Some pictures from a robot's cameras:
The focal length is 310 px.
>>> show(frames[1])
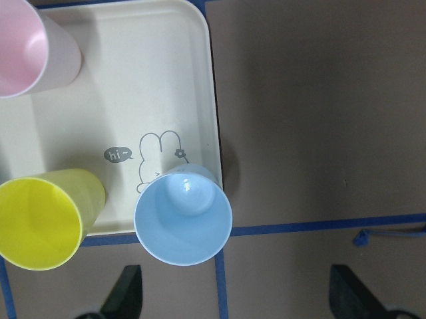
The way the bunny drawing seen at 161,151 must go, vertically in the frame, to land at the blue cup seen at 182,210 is down.
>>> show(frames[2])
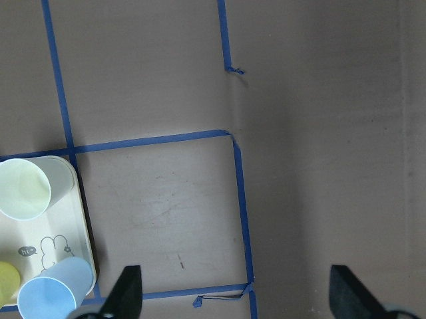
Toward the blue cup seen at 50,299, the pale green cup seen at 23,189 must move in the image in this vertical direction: down.
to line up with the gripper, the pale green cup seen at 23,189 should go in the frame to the right.
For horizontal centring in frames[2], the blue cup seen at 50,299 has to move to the right.
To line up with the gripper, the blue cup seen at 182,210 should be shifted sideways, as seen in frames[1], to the right.
